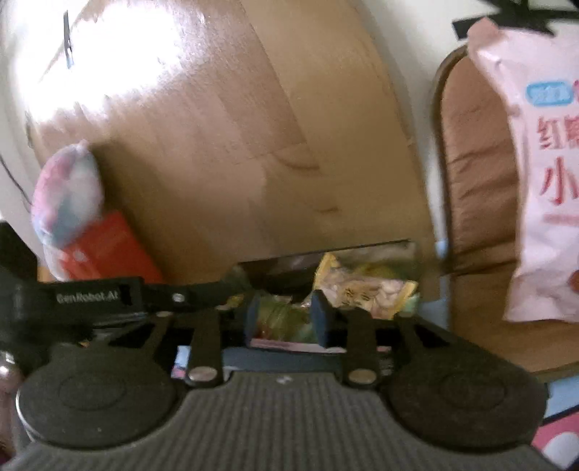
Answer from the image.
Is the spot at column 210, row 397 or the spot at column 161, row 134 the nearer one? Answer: spot at column 210, row 397
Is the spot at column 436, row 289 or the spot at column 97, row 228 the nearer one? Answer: spot at column 436, row 289
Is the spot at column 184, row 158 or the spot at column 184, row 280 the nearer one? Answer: spot at column 184, row 158
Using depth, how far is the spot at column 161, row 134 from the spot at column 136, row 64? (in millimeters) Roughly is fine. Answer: 99
